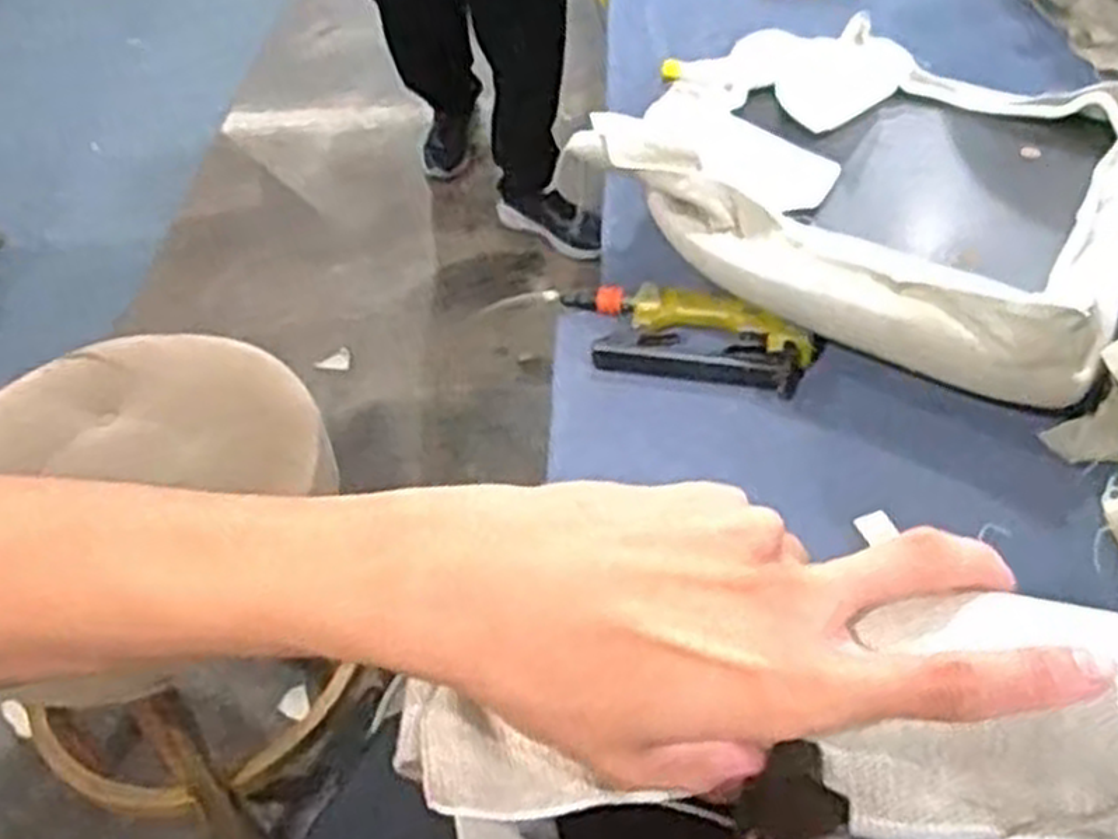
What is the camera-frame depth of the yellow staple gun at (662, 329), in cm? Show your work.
Opposite edges: (559, 303), (818, 342)
Actual span across the view ≈ 23.8 cm
Apparent span = √((818 - 559)² + (342 - 303)²) = 262 px
Focal length ≈ 1100 px
Distance = focal length · actual span / apparent span = 1100 · 23.8 / 262 = 99.9 cm
